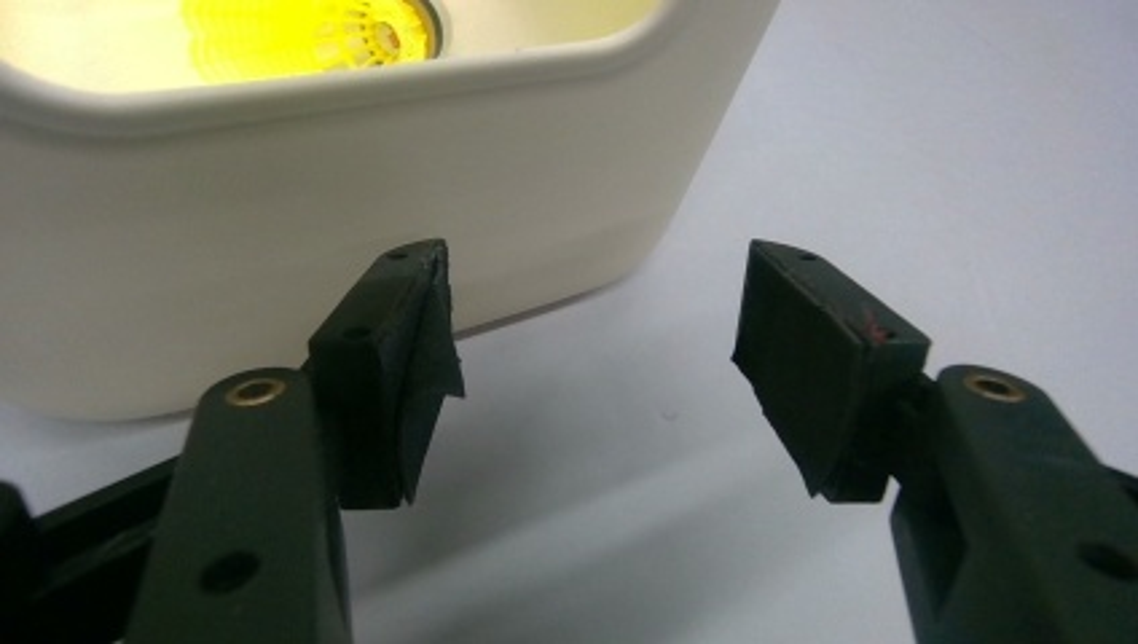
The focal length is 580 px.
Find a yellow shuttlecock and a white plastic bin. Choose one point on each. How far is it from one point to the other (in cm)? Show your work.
Yellow shuttlecock: pixel (259, 38), depth ≈ 19.4 cm
White plastic bin: pixel (208, 205), depth ≈ 8.3 cm
Gap in the image plane ≈ 9.4 cm
Depth gap = 19.4 - 8.3 = 11.1 cm
Total distance = √(gap in the image plane² + depth gap²) = √(9.4² + 11.1²) = 14.5 cm
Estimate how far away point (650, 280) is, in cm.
18.1
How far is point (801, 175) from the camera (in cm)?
22.4
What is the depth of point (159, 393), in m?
0.121
